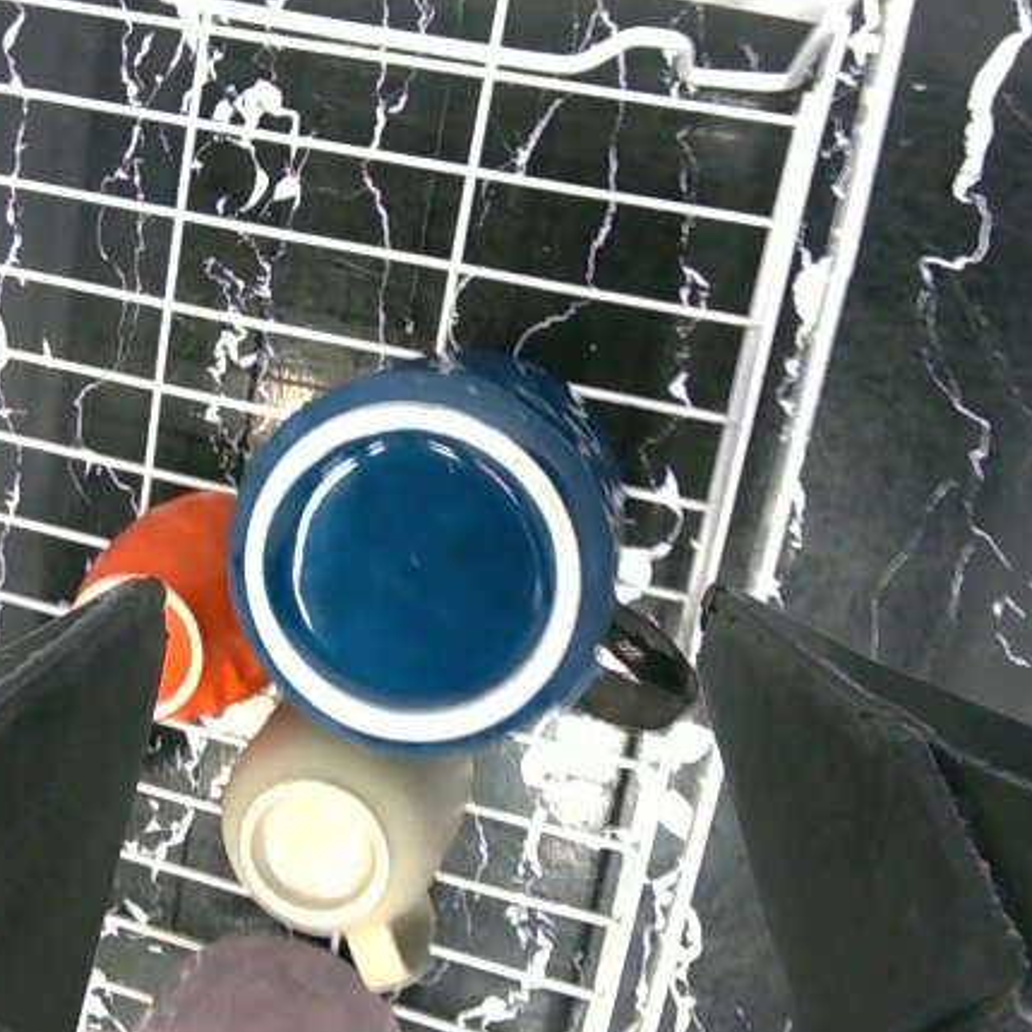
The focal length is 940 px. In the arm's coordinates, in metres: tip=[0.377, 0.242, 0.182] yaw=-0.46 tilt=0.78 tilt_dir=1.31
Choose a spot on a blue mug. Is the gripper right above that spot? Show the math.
Blue mug: pixel (430, 524)
Going straight down, the gripper lands at: (470, 557)
Error right in the picture ≈ -0.008 m
Error up in the picture ≈ 0.007 m
Picture right, in the arm's axes = (cos(yaw), sin(yaw)) = (cos(-0.46), sin(-0.46)) = (0.896, -0.444)
Picture up, in the arm's axes = (-sin(yaw), cos(yaw)) = (0.444, 0.896)
Move = error right × picture right + error up × picture up = -0.008 × (0.896, -0.444) + 0.007 × (0.444, 0.896) = (-0.004, 0.010) m
Goal = tip + move = (0.377, 0.242) + (-0.004, 0.010) = (0.373, 0.252) m
Length of the move = √((-0.004)² + 0.010²) = 0.011 m
Lined up (within 0.02 m)? 0.011 < 0.02, so yes
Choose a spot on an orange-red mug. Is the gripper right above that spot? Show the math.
Orange-red mug: pixel (174, 546)
Going straight down, the gripper lands at: (470, 557)
Error right in the picture ≈ -0.087 m
Error up in the picture ≈ -0.007 m
Picture right, in the arm's axes = (cos(yaw), sin(yaw)) = (cos(-0.46), sin(-0.46)) = (0.896, -0.444)
Picture up, in the arm's axes = (-sin(yaw), cos(yaw)) = (0.444, 0.896)
Move = error right × picture right + error up × picture up = -0.087 × (0.896, -0.444) + (-0.007) × (0.444, 0.896) = (-0.081, 0.032) m
Goal = tip + move = (0.377, 0.242) + (-0.081, 0.032) = (0.296, 0.274) m
Length of the move = √((-0.081)² + 0.032²) = 0.087 m
Lined up (within 0.02 m)? 0.087 ≥ 0.02, so no
